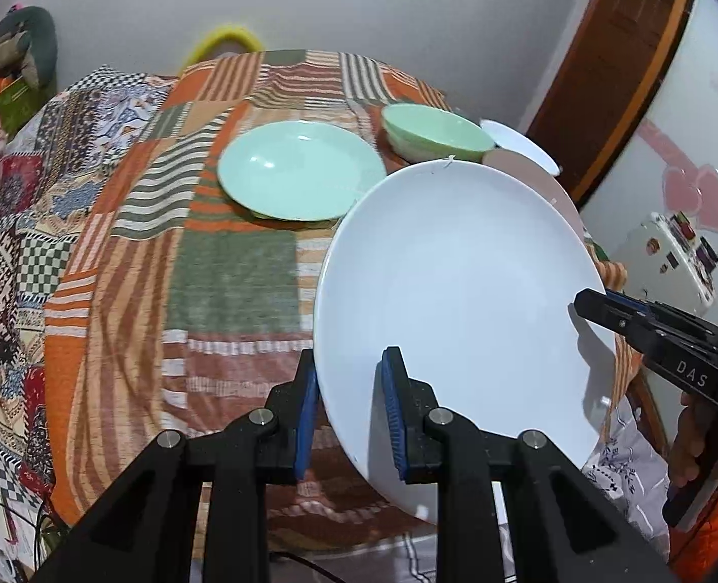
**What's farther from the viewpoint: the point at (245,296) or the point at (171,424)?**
The point at (245,296)

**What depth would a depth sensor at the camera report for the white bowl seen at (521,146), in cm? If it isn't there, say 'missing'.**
43.4 cm

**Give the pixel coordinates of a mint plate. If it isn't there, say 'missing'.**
(300,176)

